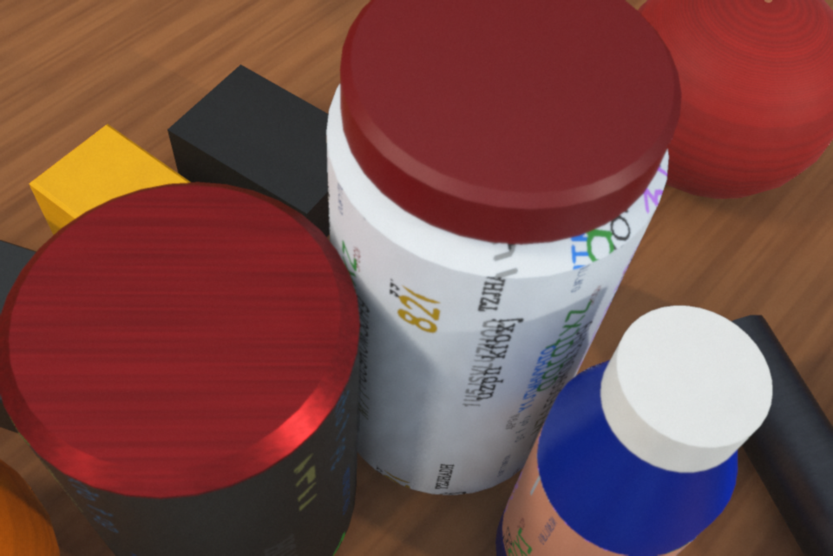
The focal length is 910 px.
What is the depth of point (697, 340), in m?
0.178
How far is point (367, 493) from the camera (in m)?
0.281
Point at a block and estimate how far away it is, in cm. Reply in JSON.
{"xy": [257, 143], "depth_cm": 31.9}
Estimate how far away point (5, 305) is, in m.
0.188
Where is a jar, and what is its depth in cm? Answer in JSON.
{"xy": [488, 215], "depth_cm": 16.0}
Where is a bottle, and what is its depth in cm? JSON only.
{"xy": [641, 442], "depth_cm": 17.4}
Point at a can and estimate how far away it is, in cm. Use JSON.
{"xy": [191, 373], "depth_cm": 17.9}
